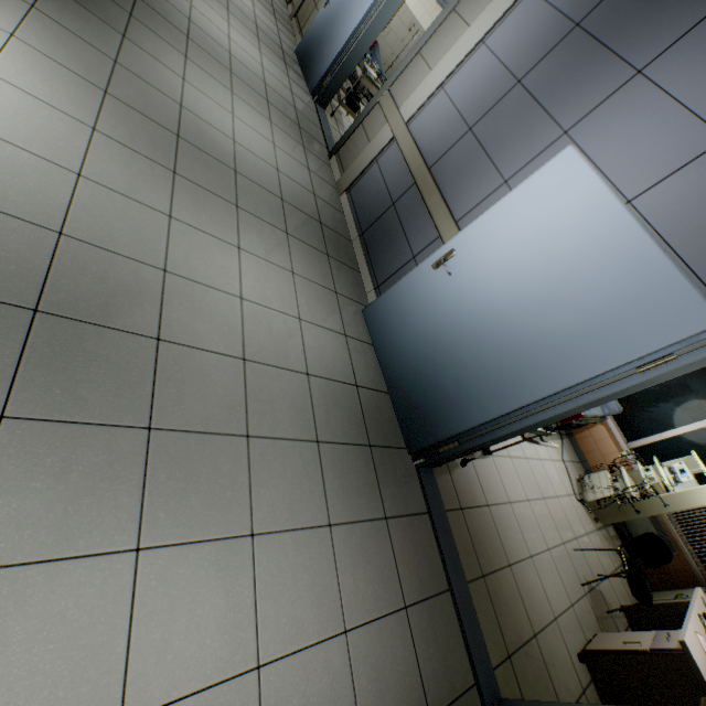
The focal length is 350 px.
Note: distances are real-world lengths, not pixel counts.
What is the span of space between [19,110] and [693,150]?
3.86 m

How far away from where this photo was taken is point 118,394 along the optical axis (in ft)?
5.31

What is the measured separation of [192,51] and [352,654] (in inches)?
214

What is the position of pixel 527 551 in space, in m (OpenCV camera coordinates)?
(1.72, 1.95, 3.47)

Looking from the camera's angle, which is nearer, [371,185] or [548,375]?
[548,375]

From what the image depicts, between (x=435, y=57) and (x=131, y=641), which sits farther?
(x=435, y=57)

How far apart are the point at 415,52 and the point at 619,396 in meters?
4.39

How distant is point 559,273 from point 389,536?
2.04 m

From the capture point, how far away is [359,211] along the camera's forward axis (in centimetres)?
427

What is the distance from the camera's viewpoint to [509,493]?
3.80 meters

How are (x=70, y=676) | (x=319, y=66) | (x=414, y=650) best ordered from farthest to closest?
(x=319, y=66) → (x=414, y=650) → (x=70, y=676)

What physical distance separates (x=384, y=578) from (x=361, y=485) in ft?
1.79

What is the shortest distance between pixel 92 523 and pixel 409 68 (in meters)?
5.21

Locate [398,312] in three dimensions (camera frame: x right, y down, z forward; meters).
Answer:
(0.41, -0.36, 3.15)

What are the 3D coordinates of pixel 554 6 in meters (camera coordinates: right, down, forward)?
(1.68, -2.90, 2.95)

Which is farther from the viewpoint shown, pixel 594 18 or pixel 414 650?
pixel 594 18

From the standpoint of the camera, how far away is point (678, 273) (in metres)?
1.87

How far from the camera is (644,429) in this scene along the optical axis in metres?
5.90

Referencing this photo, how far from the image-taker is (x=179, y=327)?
6.60ft

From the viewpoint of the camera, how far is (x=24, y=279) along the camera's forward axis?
62.4 inches

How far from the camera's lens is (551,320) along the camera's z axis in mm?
2268

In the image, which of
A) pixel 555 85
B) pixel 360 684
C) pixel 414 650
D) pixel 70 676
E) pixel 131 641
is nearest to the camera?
pixel 70 676

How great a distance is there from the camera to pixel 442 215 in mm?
3234
